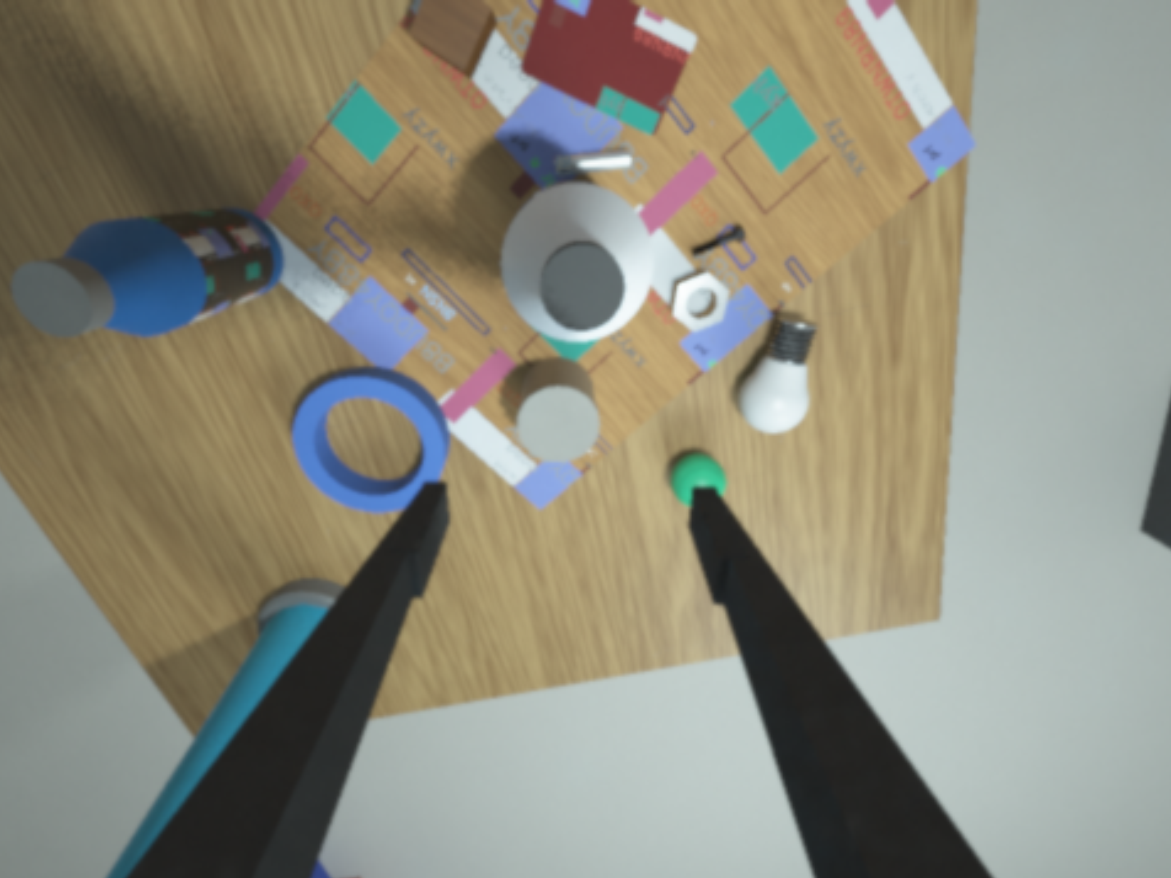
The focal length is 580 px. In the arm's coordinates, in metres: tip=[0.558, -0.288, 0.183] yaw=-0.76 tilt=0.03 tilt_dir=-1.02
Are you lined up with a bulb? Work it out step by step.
Bulb: at (781, 379)
Spot straight below the gripper: (559, 300)
Offset right in the image ≈ 0.141 m
Offset up in the image ≈ -0.042 m
Image right, in the arm's axes = (cos(yaw), sin(yaw)) = (cos(-0.76), sin(-0.76)) = (0.725, -0.689)
Image up, in the arm's axes = (-sin(yaw), cos(yaw)) = (0.689, 0.725)
Move = offset right * image right + offset up * image up = 0.141 * (0.725, -0.689) + (-0.042) * (0.689, 0.725) = (0.073, -0.128) m
Goal = tip + move = (0.558, -0.288) + (0.073, -0.128) = (0.631, -0.416) m
Distance to move = sqrt(0.073^2 + (-0.128)^2) = 0.147 m
Lined up (within 0.02 m)? 0.147 >= 0.02, so no
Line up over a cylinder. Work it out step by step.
Cylinder: at (557, 411)
Spot straight below the gripper: (559, 300)
Offset right in the image ≈ -0.001 m
Offset up in the image ≈ -0.055 m
Image right, in the arm's axes = (cos(yaw), sin(yaw)) = (cos(-0.76), sin(-0.76)) = (0.725, -0.689)
Image up, in the arm's axes = (-sin(yaw), cos(yaw)) = (0.689, 0.725)
Move = offset right * image right + offset up * image up = -0.001 * (0.725, -0.689) + (-0.055) * (0.689, 0.725) = (-0.039, -0.039) m
Goal = tip + move = (0.558, -0.288) + (-0.039, -0.039) = (0.519, -0.327) m
Distance to move = sqrt((-0.039)^2 + (-0.039)^2) = 0.055 m
Already lined up (within 0.02 m)? 0.055 >= 0.02, so no
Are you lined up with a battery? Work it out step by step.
Battery: at (594, 163)
Spot straight below the gripper: (559, 300)
Offset right in the image ≈ 0.020 m
Offset up in the image ≈ 0.082 m
Image right, in the arm's axes = (cos(yaw), sin(yaw)) = (cos(-0.76), sin(-0.76)) = (0.725, -0.689)
Image up, in the arm's axes = (-sin(yaw), cos(yaw)) = (0.689, 0.725)
Move = offset right * image right + offset up * image up = 0.020 * (0.725, -0.689) + 0.082 * (0.689, 0.725) = (0.071, 0.046) m
Goal = tip + move = (0.558, -0.288) + (0.071, 0.046) = (0.629, -0.242) m
Distance to move = sqrt(0.071^2 + 0.046^2) = 0.085 m
Lined up (within 0.02 m)? 0.085 >= 0.02, so no
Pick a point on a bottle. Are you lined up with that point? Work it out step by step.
Bottle: at (579, 266)
Spot straight below the gripper: (559, 300)
Offset right in the image ≈ 0.005 m
Offset up in the image ≈ 0.048 m
Image right, in the arm's axes = (cos(yaw), sin(yaw)) = (cos(-0.76), sin(-0.76)) = (0.725, -0.689)
Image up, in the arm's axes = (-sin(yaw), cos(yaw)) = (0.689, 0.725)
Move = offset right * image right + offset up * image up = 0.005 * (0.725, -0.689) + 0.048 * (0.689, 0.725) = (0.037, 0.031) m
Goal = tip + move = (0.558, -0.288) + (0.037, 0.031) = (0.595, -0.257) m
Distance to move = sqrt(0.037^2 + 0.031^2) = 0.048 m
Lined up (within 0.02 m)? 0.048 >= 0.02, so no
